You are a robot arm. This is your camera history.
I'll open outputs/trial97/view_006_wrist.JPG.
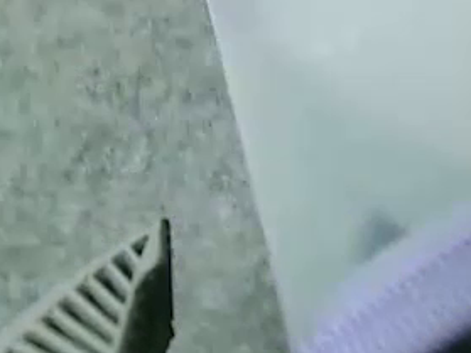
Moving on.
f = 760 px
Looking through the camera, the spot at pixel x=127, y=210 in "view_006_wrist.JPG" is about 0.22 metres away.
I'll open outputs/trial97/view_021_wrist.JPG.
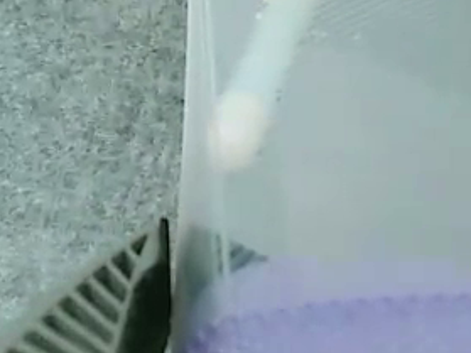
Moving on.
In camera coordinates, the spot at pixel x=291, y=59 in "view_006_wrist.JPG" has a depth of 0.24 metres.
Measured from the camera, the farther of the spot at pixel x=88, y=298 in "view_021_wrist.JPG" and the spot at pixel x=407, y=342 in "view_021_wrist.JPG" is the spot at pixel x=88, y=298 in "view_021_wrist.JPG".
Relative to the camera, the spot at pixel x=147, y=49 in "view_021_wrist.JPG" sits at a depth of 0.26 metres.
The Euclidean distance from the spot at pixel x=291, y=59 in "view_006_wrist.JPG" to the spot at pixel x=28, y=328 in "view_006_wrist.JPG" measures 0.15 metres.
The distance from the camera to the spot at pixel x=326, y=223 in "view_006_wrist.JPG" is 0.21 metres.
